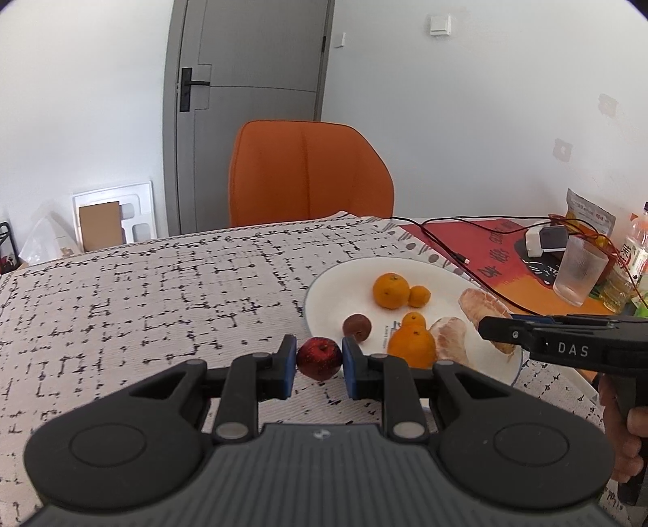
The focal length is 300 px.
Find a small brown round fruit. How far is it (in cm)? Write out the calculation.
Location: (359, 326)
Endpoints: (344, 320), (370, 332)
Apparent size = √((370 − 344)² + (332 − 320)²) = 29 px
Physical size ≈ 2.5 cm
Depth = focal length × physical size / apparent size = 300 × 2.5 / 29 = 25.9 cm
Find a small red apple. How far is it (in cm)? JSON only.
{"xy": [318, 355], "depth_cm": 12.6}
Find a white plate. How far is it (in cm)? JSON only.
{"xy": [340, 291], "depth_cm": 29.7}
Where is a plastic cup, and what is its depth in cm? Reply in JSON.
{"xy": [574, 262], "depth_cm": 36.5}
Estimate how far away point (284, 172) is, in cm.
70.4
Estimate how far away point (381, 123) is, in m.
1.196
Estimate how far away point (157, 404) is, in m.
0.063
